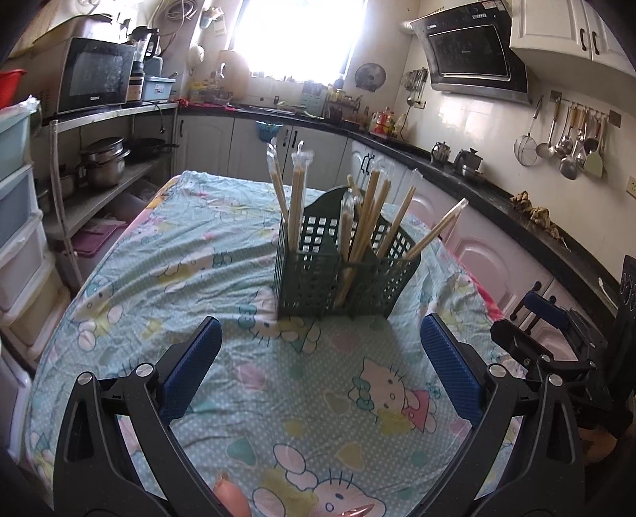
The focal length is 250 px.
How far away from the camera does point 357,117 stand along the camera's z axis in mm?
1964

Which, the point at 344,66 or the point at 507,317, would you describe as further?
the point at 344,66

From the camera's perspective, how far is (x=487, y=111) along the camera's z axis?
1012 millimetres

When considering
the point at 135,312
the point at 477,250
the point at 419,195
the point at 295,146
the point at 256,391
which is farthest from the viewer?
the point at 295,146

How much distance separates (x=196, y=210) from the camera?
487mm

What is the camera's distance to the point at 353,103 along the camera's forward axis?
1.901 m

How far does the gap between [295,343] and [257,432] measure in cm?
12.0

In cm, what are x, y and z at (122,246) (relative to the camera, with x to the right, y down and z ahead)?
(-33.9, -1.2, 32.6)

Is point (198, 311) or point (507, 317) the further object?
point (507, 317)

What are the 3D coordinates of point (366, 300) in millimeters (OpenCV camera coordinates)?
(67, 64, 329)

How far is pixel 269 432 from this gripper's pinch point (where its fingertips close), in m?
0.148

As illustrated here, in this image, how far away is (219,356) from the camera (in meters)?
0.237

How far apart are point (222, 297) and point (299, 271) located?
4.84 inches

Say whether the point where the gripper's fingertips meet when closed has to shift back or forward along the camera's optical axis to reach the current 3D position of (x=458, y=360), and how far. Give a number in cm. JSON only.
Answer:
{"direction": "back", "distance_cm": 5.8}

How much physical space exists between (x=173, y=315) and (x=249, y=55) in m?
2.331

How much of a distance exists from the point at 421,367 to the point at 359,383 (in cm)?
9.6

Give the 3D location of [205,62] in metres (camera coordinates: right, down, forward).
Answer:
(-0.954, -1.634, 1.448)

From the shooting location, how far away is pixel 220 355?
0.238 m

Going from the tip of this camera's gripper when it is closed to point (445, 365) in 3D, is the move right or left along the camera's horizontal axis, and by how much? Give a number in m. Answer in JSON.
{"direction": "right", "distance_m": 0.052}

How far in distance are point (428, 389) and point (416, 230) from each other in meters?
0.505

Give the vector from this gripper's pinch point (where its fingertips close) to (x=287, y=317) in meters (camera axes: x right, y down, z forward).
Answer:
(-0.038, 0.048, 0.181)

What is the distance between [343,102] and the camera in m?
1.889

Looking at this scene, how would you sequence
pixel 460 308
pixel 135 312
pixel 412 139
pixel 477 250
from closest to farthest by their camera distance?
pixel 135 312, pixel 460 308, pixel 477 250, pixel 412 139

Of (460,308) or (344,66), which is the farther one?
(344,66)

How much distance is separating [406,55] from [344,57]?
0.635 m

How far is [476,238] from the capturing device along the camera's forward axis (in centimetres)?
62.6

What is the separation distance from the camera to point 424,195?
87.7cm
